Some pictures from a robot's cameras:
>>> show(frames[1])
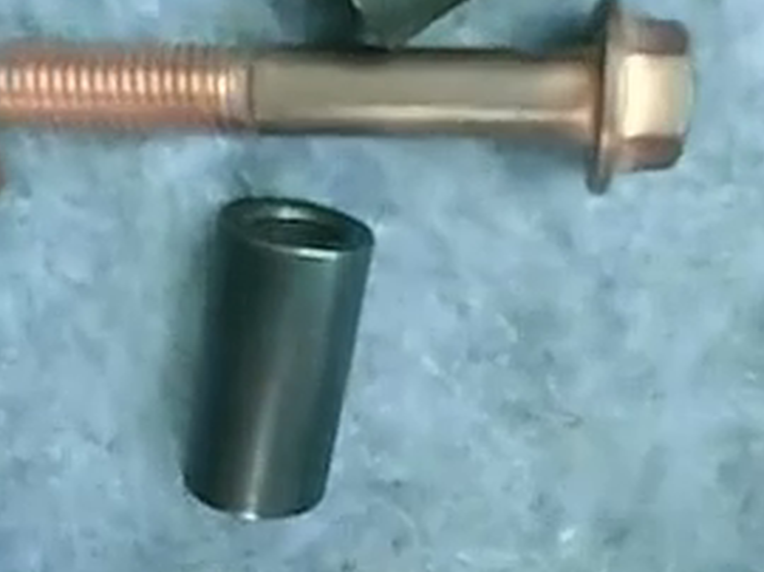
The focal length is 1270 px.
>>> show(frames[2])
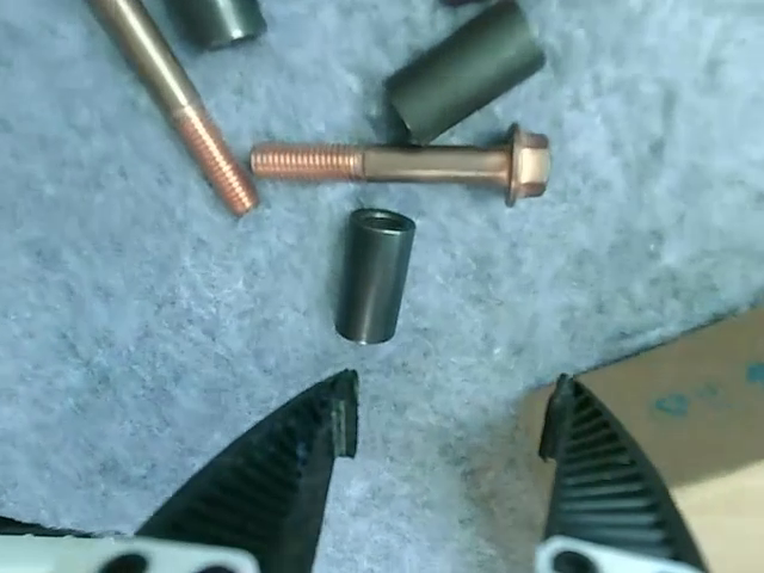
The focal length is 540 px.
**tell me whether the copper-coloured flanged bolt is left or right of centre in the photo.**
right

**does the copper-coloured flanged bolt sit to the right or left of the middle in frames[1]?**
right

